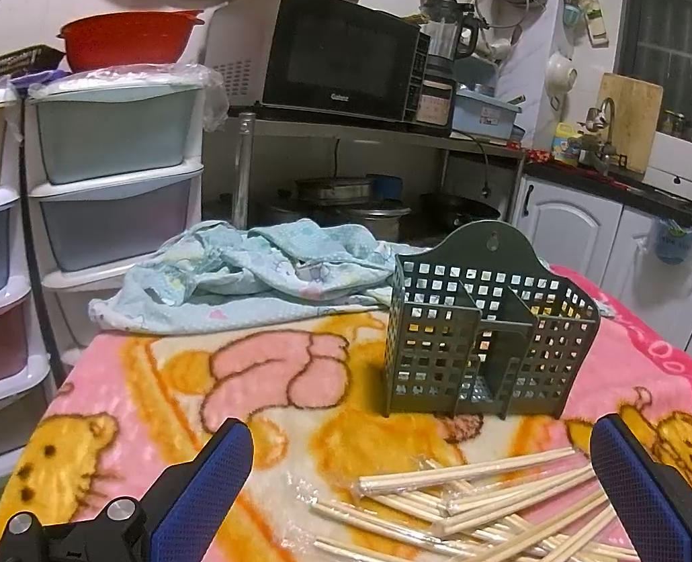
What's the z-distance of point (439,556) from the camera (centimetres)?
21.0
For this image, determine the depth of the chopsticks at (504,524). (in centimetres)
22.6
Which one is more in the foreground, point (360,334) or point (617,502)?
point (617,502)
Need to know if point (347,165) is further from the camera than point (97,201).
yes
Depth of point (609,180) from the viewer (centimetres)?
124.7
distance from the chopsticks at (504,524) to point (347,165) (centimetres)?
128.7
